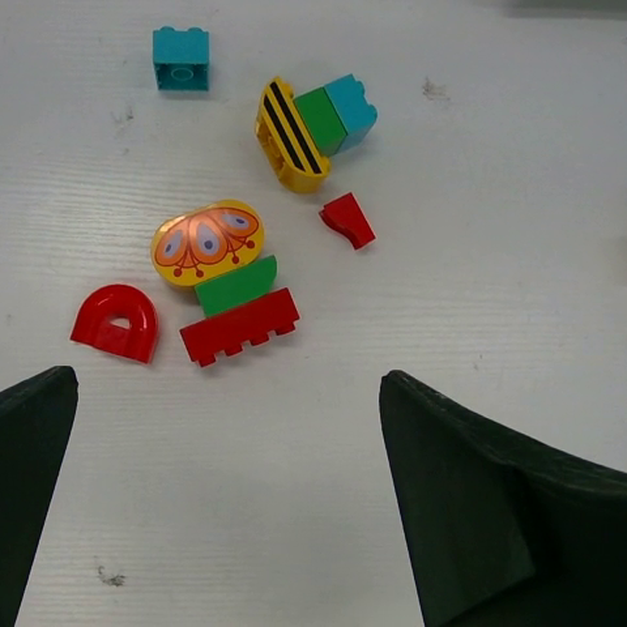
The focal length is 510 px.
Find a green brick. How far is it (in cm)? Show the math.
Location: (316, 110)
Edges: (308, 129), (336, 115)
Apparent size = √((336 - 308)² + (129 - 115)²) = 31 px
Real size ≈ 1.8 cm
Distance = focal length × real size / apparent size = 510 × 1.8 / 31 = 29.6 cm
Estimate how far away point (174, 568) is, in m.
0.294
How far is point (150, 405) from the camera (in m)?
0.300
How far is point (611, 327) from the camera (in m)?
0.323
